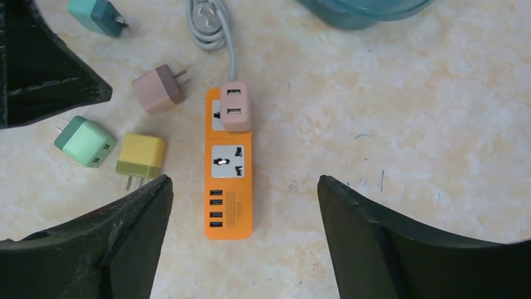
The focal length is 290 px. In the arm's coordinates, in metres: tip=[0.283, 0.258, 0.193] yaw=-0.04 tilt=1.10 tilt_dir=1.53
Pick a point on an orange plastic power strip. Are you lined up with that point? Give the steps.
Orange plastic power strip: pixel (228, 190)
Going straight down, the gripper lands at: (248, 193)
Error right in the picture ≈ -0.020 m
Error up in the picture ≈ 0.003 m
Picture right, in the arm's axes = (cos(yaw), sin(yaw)) = (cos(-0.04), sin(-0.04)) = (0.999, -0.040)
Picture up, in the arm's axes = (-sin(yaw), cos(yaw)) = (0.040, 0.999)
Move = error right * picture right + error up * picture up = -0.020 * (0.999, -0.040) + 0.003 * (0.040, 0.999) = (-0.020, 0.004) m
New position = tip + move = (0.283, 0.258) + (-0.020, 0.004) = (0.263, 0.262) m
Distance to move = sqrt((-0.020)^2 + 0.004^2) = 0.02040 m
Lined up (within 0.02 m)? 0.02040 >= 0.02, so no
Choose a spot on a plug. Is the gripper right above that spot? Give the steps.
Plug: pixel (83, 140)
Going straight down, the gripper lands at: (248, 193)
Error right in the picture ≈ -0.176 m
Error up in the picture ≈ 0.055 m
Picture right, in the arm's axes = (cos(yaw), sin(yaw)) = (cos(-0.04), sin(-0.04)) = (0.999, -0.040)
Picture up, in the arm's axes = (-sin(yaw), cos(yaw)) = (0.040, 0.999)
Move = error right * picture right + error up * picture up = -0.176 * (0.999, -0.040) + 0.055 * (0.040, 0.999) = (-0.174, 0.062) m
New position = tip + move = (0.283, 0.258) + (-0.174, 0.062) = (0.109, 0.320) m
Distance to move = sqrt((-0.174)^2 + 0.062^2) = 0.185 m
Lined up (within 0.02 m)? 0.185 >= 0.02, so no
